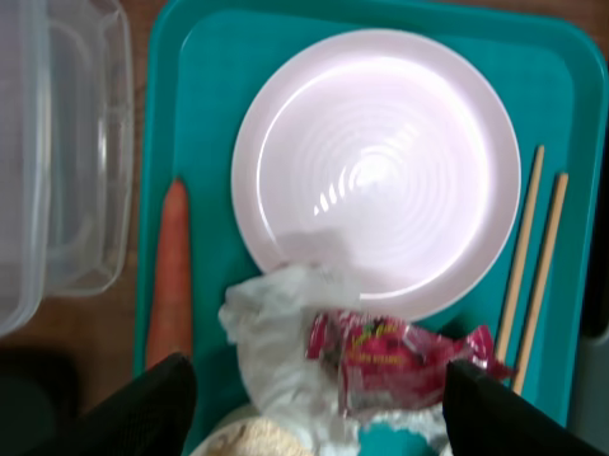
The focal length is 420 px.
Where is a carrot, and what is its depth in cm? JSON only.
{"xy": [172, 311], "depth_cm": 25.2}
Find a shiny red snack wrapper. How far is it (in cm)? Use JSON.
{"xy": [387, 356], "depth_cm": 25.7}
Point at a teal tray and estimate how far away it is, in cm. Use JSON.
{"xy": [223, 40], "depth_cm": 26.4}
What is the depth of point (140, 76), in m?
0.26
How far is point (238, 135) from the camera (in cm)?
24.9
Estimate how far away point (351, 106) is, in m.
0.27
